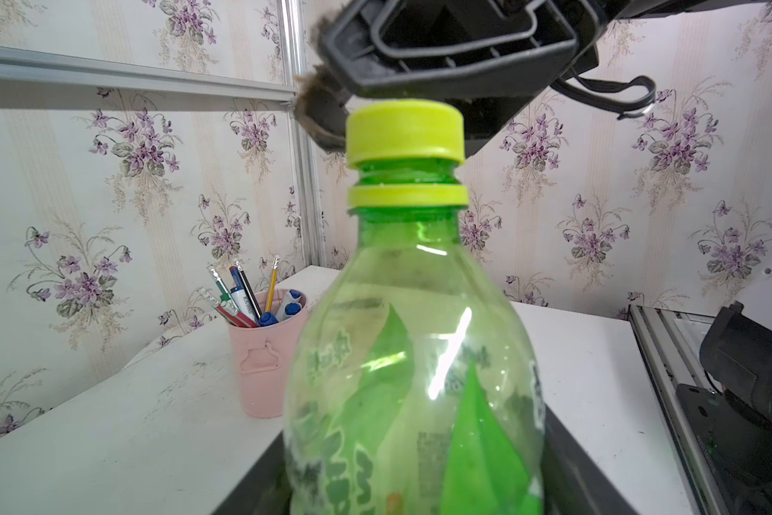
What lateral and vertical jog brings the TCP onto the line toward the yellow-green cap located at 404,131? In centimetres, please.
0.5 cm left / 7.4 cm up
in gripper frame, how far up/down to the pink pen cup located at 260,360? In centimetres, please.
20.1 cm down
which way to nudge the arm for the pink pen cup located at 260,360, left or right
Left
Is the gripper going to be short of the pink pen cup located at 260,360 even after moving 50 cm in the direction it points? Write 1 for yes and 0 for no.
0
